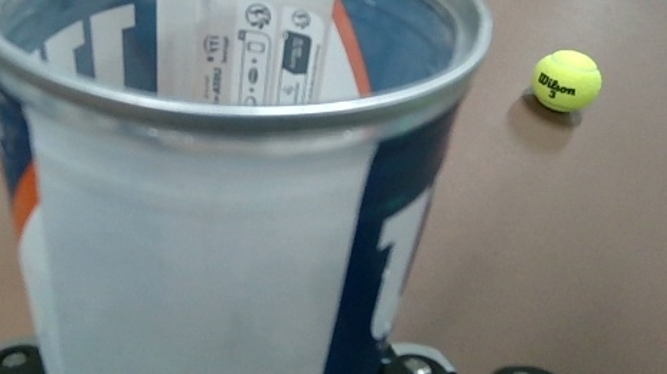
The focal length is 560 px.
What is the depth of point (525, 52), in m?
0.704
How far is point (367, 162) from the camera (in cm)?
7.4
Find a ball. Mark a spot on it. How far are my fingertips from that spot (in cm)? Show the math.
Where the fingertips would meet: at (223, 329), depth ~ 16.4 cm
Ball: at (567, 76), depth ~ 58.9 cm
Ahead = object depth - fingertip depth = 58.9 - 16.4 = 42.5 cm
Right of the fingertips ~ 34.0 cm
Down from the fingertips ~ -10.8 cm
Total distance = sqrt(ahead**2 + right**2 + down**2) = sqrt(42.5**2 + 34.0**2 + (-10.8)**2) = 55.5 cm
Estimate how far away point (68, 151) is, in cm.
7.2
